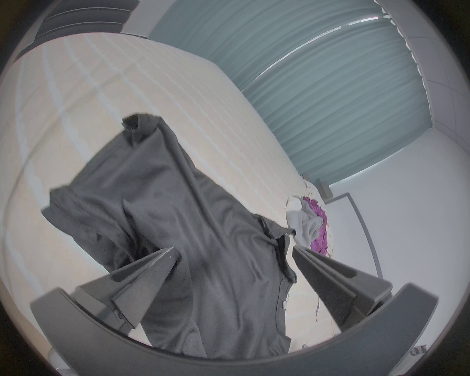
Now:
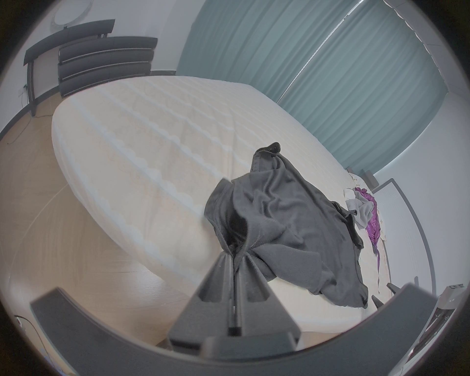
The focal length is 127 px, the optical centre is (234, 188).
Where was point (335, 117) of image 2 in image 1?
[301, 119]
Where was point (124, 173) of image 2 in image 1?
out of view
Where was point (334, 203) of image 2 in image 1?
[259, 218]
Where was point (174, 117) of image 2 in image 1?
out of view
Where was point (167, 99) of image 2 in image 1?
out of view
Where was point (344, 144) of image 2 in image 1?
[304, 149]
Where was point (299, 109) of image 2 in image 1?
[265, 102]
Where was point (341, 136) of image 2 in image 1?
[303, 140]
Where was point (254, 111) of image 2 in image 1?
[182, 76]
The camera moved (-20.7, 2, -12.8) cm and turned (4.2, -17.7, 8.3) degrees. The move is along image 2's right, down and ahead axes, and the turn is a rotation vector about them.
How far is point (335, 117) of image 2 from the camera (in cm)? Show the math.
In image 1: (301, 119)
Lens distortion: too large to triangulate
Depth by eye ≈ 112.6 cm
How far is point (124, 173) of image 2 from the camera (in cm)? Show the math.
In image 1: out of view, so can't triangulate
Depth by eye ≈ 13.8 cm
